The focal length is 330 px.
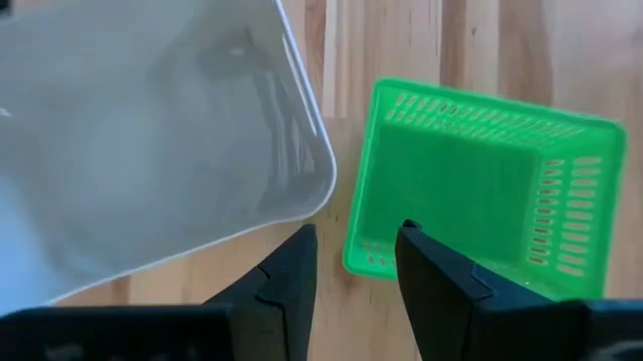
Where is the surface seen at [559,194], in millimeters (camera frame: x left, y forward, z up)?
(-174, 241, -10)

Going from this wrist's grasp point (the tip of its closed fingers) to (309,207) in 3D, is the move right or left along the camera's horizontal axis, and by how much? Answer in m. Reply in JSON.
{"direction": "left", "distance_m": 0.022}

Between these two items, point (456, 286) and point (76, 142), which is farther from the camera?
point (76, 142)

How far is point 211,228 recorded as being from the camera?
233mm

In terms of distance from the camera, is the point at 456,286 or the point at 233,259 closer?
the point at 456,286

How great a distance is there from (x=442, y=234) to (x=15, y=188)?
1.010ft

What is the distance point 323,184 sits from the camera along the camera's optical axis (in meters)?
0.24

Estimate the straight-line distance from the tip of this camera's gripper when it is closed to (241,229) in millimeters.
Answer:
145

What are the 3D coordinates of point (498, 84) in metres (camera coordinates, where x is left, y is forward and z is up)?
(-0.131, 0.245, 0.073)

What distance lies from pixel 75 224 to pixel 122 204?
3.5cm

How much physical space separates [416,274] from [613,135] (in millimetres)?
207

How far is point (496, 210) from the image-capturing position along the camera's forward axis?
24.3cm

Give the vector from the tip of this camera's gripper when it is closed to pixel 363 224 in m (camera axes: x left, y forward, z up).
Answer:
(-0.017, 0.129, -0.013)

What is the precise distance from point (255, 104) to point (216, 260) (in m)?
0.12

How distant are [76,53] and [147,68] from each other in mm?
51

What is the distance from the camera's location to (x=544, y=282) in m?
0.23

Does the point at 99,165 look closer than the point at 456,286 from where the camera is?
No

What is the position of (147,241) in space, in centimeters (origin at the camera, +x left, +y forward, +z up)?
(12.8, 23.0, -4.3)

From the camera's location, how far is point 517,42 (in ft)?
0.81

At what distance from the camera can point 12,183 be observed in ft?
0.75

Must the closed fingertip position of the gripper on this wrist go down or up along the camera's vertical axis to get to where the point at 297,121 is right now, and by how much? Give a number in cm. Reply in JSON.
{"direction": "up", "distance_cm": 6.2}

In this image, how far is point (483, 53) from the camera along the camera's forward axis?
245 millimetres

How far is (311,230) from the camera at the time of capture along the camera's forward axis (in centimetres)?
9.9

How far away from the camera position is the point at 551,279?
0.23 meters

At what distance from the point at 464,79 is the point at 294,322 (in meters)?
0.23
